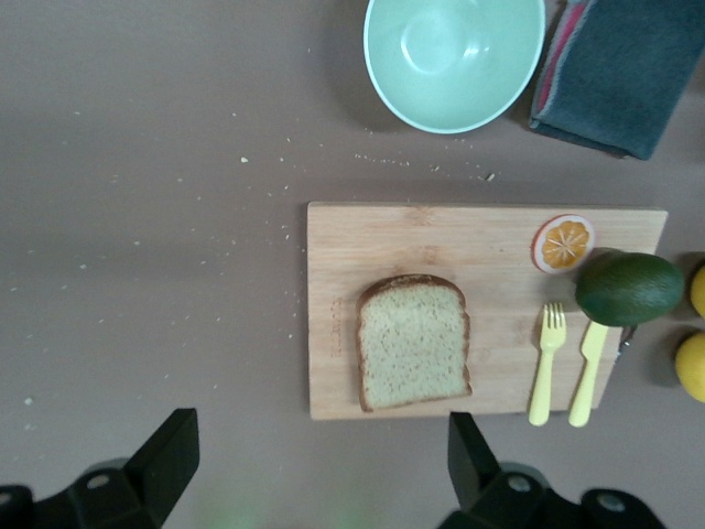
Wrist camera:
the orange slice real width (centimetres): 5.8
camera depth of the orange slice (centimetres): 38.7
